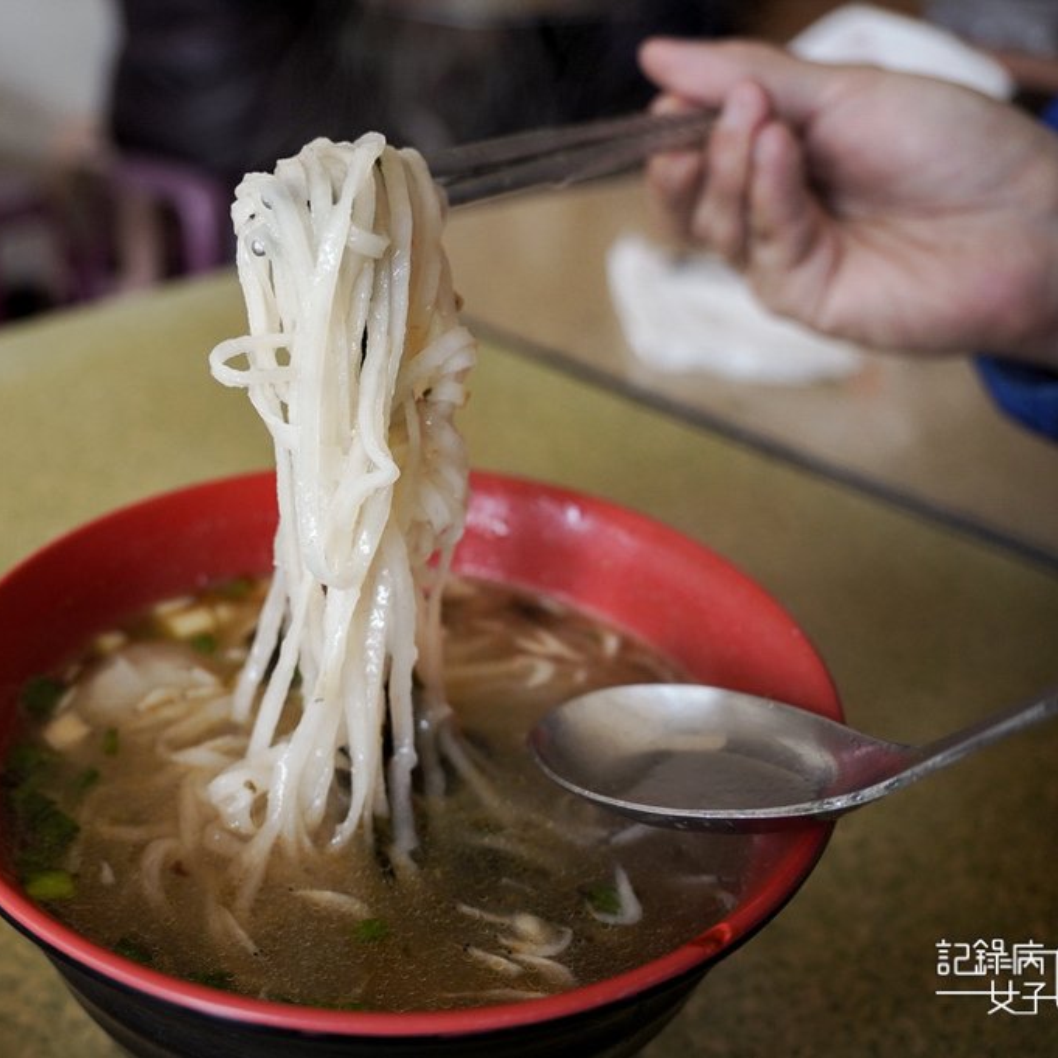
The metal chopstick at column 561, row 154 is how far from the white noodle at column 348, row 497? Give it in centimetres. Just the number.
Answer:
11.0
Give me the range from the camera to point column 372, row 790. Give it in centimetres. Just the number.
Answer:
43.8
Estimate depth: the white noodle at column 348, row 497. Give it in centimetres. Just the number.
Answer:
42.5
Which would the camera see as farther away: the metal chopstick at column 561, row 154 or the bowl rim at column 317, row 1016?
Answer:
metal chopstick
